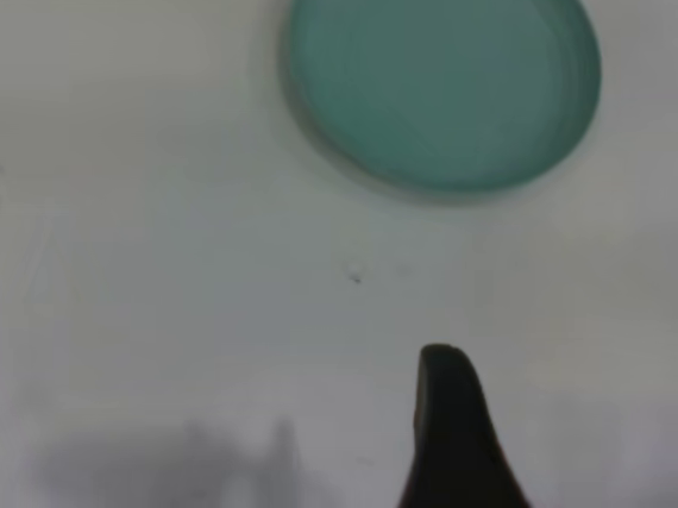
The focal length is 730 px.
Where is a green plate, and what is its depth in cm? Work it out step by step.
Location: (446, 61)
Endpoints: (289, 64), (600, 64)
Size in pixels = 600 − 289 = 311 px
Actual size ≈ 20.2 cm
Distance from the camera = focal length × actual size / size in pixels = 730 × 20.2 / 311 = 47.4 cm
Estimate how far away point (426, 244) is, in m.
0.435
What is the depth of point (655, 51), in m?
0.502
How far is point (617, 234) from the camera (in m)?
0.455
